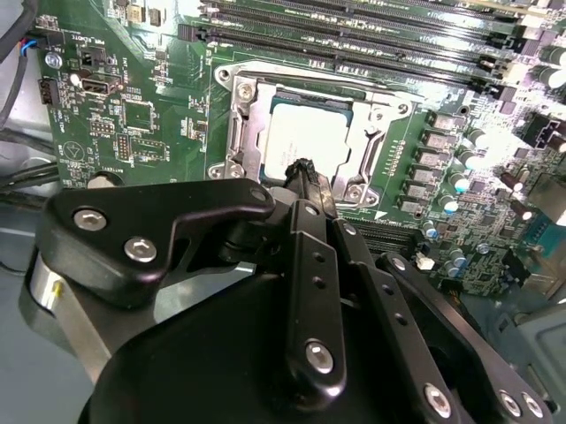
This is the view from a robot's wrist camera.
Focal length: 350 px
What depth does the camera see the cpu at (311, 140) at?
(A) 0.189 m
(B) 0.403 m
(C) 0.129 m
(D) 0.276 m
(A)
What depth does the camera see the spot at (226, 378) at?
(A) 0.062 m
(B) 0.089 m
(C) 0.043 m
(A)
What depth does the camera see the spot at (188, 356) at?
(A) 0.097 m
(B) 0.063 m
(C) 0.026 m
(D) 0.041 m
(B)
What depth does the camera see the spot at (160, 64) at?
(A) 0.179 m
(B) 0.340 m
(A)
